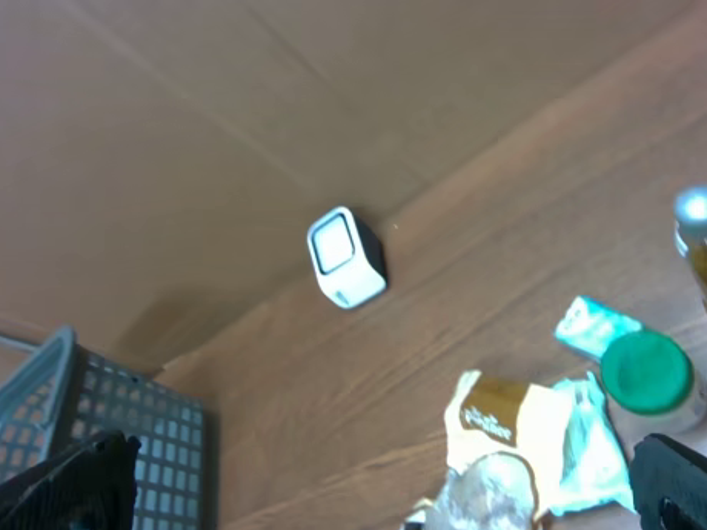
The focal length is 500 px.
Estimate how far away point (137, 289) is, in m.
0.895
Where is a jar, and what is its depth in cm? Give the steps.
Location: (653, 383)
Edges: (611, 397), (694, 369)
Size in pixels = sqrt((694 - 611)**2 + (397 - 369)**2) = 88 px
Real size ~ 6.4 cm
Distance from the camera = focal length * real size / size in pixels = 500 * 6.4 / 88 = 36.4 cm
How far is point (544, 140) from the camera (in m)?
0.677
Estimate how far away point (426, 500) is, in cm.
50.2
